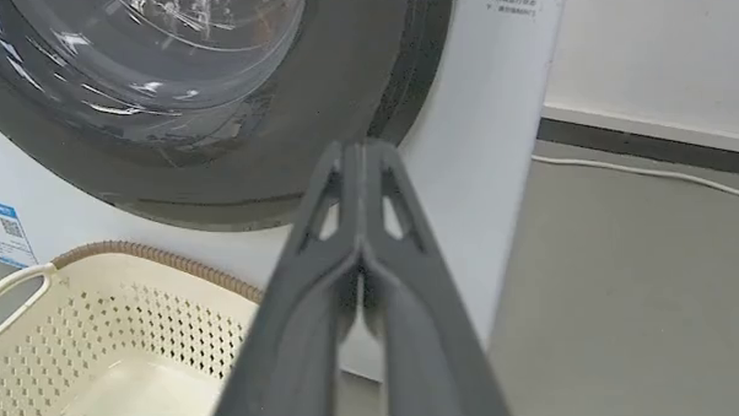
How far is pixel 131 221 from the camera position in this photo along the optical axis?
24.14 inches

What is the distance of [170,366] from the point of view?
68.5 centimetres

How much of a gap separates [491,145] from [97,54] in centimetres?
35.5

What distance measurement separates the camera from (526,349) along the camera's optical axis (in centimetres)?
73.2

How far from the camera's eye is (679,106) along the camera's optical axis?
3.022 ft

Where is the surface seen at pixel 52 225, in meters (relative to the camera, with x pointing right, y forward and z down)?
(-0.357, 0.667, 0.020)

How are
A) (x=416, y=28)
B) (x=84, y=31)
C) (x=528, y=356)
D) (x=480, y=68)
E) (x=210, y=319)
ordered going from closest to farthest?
(x=416, y=28) → (x=480, y=68) → (x=84, y=31) → (x=210, y=319) → (x=528, y=356)

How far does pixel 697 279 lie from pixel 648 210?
0.14m

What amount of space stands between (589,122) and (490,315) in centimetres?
55.9

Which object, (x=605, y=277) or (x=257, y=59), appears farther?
(x=605, y=277)

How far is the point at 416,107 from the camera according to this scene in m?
0.37

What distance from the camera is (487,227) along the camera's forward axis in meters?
0.47

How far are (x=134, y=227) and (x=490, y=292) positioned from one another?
36.2 cm

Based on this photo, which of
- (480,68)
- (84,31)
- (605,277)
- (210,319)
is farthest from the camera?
(605,277)

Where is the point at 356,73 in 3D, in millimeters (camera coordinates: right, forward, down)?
(-9, 377, -86)

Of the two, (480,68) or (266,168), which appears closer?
(480,68)

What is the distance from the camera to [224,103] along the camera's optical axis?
47.7cm

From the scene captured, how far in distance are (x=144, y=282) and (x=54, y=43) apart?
0.26 metres

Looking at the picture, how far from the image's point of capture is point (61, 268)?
60.1 centimetres

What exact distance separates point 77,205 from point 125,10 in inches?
9.09

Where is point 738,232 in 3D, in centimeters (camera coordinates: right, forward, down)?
(52.4, 88.0, 3.4)

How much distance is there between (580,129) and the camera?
99.0 centimetres
